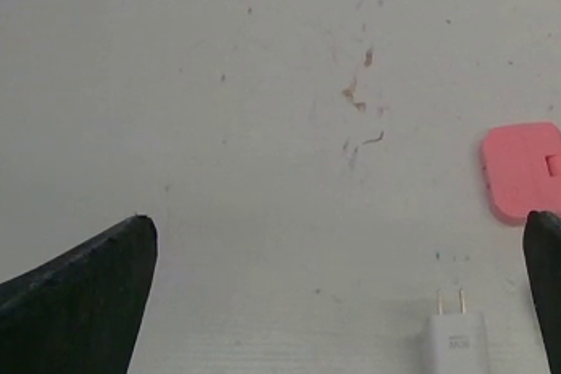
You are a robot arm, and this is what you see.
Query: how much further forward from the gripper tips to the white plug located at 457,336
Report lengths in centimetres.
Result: 5.1 cm more.
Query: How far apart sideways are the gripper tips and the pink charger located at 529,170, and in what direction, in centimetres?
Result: I'd say 10.8 cm to the right.
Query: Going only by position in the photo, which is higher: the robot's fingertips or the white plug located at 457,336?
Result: The robot's fingertips are higher in the photo.
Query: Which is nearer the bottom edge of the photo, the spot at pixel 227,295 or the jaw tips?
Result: The spot at pixel 227,295 is nearer the bottom of the photo than the jaw tips.
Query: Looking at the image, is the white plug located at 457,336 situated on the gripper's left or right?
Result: Right, as far as I can tell.
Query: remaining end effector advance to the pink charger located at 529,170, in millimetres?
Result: 164 mm more.
